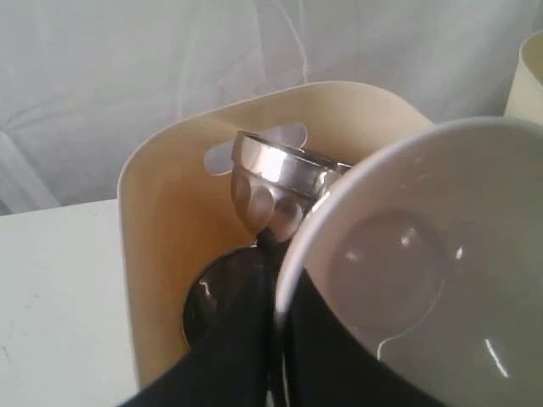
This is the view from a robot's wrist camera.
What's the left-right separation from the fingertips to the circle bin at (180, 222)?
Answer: Left: 65 mm.
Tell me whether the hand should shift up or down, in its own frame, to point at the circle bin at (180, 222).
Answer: Down.
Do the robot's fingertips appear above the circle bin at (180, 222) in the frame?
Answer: No.
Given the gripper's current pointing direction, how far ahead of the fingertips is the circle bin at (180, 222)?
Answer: About 167 mm.
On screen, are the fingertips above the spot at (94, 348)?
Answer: Yes.
